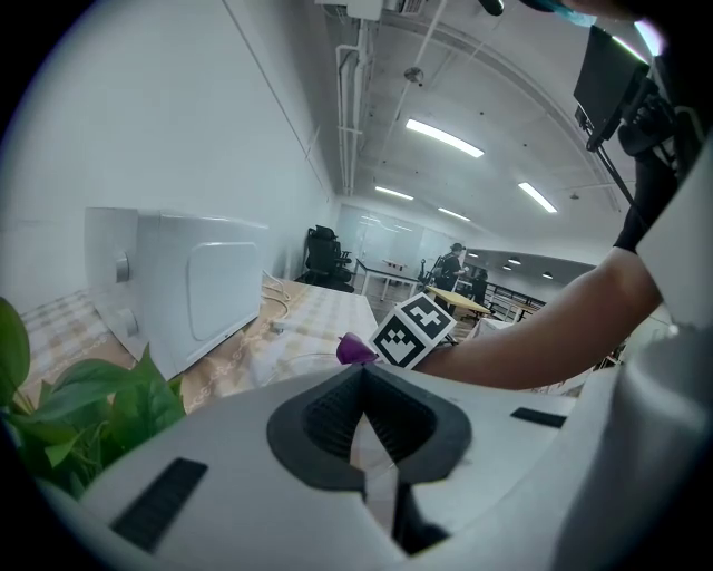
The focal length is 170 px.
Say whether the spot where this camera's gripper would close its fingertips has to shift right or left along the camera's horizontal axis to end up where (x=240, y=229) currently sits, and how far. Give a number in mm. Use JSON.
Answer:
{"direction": "left", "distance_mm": 237}

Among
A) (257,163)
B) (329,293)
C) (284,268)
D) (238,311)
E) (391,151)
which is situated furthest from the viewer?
(391,151)

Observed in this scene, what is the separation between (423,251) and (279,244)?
4610 millimetres

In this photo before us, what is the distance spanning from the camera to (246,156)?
3.177ft

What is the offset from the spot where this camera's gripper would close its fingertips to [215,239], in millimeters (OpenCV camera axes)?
(-242, -125, 111)

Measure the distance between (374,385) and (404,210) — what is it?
18.889 feet

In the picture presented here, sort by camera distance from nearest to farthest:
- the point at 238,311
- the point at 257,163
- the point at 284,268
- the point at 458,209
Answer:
1. the point at 238,311
2. the point at 257,163
3. the point at 284,268
4. the point at 458,209

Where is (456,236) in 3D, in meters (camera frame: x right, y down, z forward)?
(3.310, -1.582, 5.200)

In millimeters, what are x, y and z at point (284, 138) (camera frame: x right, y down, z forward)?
(-789, -1523, 1364)

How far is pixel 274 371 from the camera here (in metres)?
0.271

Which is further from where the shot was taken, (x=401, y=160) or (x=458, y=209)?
(x=458, y=209)

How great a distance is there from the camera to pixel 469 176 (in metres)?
3.555

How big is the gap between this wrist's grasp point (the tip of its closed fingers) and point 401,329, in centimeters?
8.5

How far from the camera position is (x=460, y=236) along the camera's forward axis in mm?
5189

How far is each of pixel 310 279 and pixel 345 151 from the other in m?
2.624

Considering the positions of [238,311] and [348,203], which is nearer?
[238,311]

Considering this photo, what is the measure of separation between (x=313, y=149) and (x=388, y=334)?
10.105 ft

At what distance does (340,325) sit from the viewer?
53.3 centimetres

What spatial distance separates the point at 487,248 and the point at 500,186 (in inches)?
92.36

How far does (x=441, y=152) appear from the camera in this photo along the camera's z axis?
3065 millimetres

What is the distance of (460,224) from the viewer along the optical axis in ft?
16.616

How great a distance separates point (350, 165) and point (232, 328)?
4.114m

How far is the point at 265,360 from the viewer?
11.19 inches

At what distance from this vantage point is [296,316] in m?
0.513

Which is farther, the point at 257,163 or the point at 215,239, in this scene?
the point at 257,163

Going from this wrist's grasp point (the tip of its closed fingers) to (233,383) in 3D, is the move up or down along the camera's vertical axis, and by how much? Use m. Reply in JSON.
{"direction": "down", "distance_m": 0.113}

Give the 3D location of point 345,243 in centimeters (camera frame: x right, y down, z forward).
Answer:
(-44.6, -130.1, 543.8)
